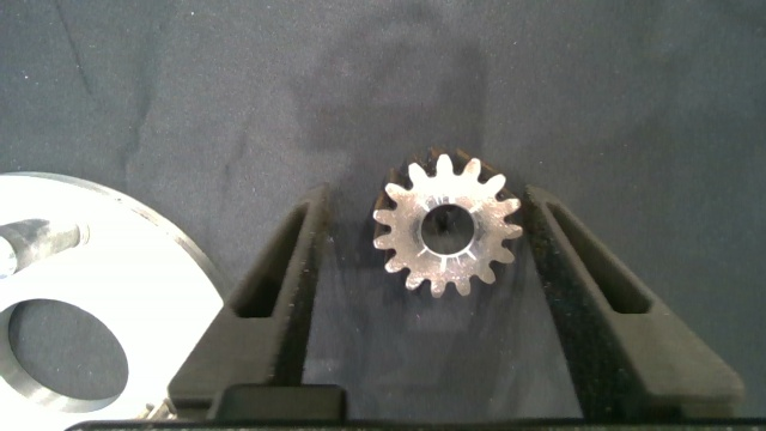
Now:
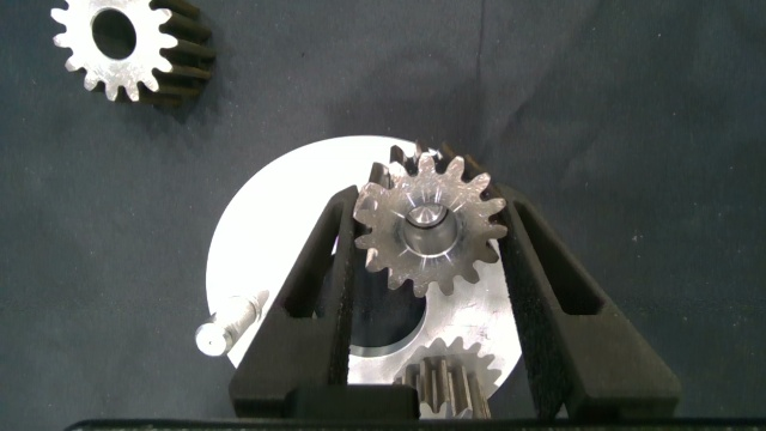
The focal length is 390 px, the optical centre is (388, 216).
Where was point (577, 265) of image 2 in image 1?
on the gripper
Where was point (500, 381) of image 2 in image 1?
hidden
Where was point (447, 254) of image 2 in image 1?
moved
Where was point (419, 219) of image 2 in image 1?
moved
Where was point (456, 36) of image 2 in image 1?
[49, 50]
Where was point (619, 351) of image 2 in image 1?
on the gripper
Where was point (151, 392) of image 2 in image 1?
out of view
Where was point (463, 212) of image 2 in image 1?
moved
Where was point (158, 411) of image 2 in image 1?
out of view
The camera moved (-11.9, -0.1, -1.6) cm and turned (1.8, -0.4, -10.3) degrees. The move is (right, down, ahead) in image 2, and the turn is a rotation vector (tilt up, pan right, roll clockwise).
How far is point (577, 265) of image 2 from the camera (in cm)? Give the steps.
Same point in image 1: it moves with the camera, so can't triangulate
Estimated depth ≈ 8.8 cm
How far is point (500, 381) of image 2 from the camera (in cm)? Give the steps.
Same point in image 1: hidden, so can't triangulate
Estimated depth ≈ 16.6 cm
